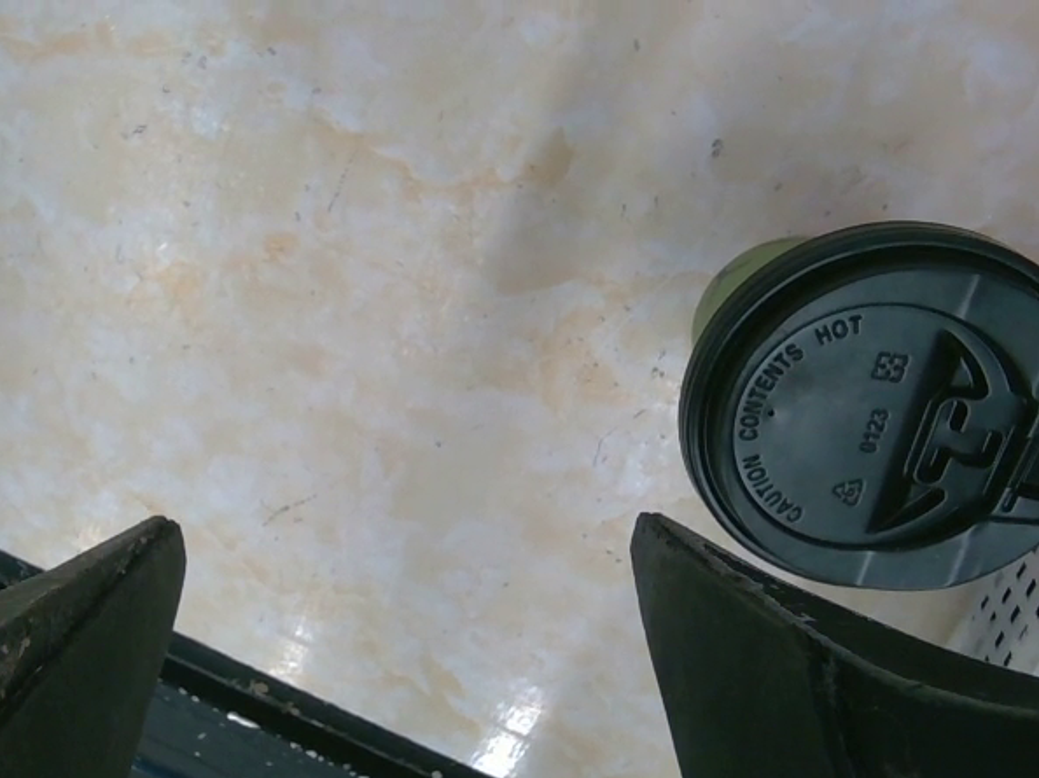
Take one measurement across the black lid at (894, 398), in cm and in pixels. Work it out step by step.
Real size ≈ 8.6 cm
Edges: (894, 222), (894, 588)
Size in pixels = 588 - 222 = 366 px
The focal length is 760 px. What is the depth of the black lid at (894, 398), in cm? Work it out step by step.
Distance from the camera = focal length * real size / size in pixels = 760 * 8.6 / 366 = 17.9 cm
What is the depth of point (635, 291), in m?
0.28
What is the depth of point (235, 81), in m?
0.29
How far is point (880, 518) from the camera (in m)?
0.18
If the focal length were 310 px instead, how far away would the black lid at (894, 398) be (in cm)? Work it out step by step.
Distance from the camera = focal length * real size / size in pixels = 310 * 8.6 / 366 = 7.3 cm
